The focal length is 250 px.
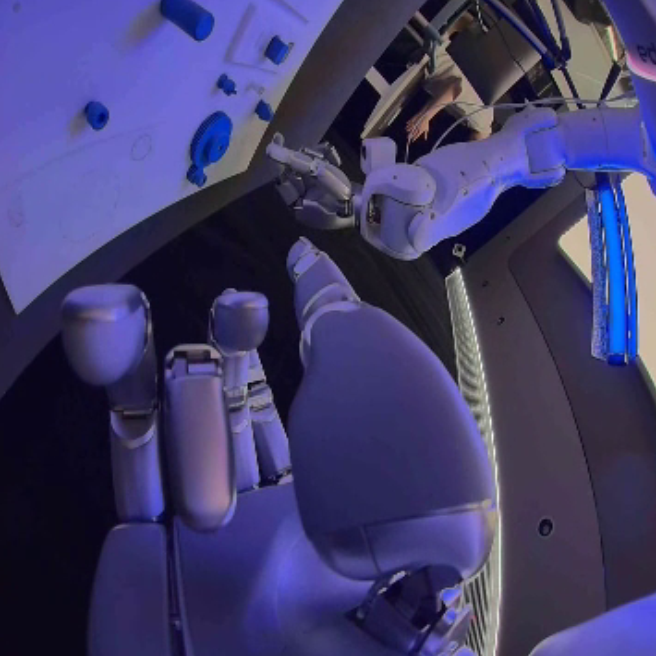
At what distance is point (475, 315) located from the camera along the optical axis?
6.813 ft

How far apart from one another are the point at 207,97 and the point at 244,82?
5.7cm

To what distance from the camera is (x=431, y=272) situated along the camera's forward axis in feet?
8.19

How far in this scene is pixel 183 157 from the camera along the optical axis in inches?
9.15

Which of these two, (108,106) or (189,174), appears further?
(189,174)

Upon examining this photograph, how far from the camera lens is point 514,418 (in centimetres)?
128.8

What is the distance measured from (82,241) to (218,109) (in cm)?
18.7

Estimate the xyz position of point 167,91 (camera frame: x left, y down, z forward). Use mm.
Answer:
(129, -163, 145)

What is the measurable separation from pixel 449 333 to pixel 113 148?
8.075 feet

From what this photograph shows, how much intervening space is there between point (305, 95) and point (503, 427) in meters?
1.69

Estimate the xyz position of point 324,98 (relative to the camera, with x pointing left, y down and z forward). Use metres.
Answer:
(-0.002, -0.420, 0.483)

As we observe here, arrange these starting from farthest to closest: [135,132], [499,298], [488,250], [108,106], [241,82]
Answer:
[488,250], [499,298], [241,82], [135,132], [108,106]

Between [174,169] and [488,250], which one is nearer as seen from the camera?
[174,169]

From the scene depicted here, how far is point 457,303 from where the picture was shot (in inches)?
93.15

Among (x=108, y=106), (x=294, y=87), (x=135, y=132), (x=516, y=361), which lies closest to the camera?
(x=108, y=106)

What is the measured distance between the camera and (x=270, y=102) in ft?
1.02

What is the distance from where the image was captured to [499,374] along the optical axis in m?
1.55

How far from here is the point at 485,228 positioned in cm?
247.6

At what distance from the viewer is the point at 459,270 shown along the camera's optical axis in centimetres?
266.9

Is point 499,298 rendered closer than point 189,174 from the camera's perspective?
No

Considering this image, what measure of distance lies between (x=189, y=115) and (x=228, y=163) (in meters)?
0.15

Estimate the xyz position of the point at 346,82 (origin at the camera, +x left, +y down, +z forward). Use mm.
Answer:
(-58, -484, 505)

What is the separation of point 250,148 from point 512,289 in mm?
2308
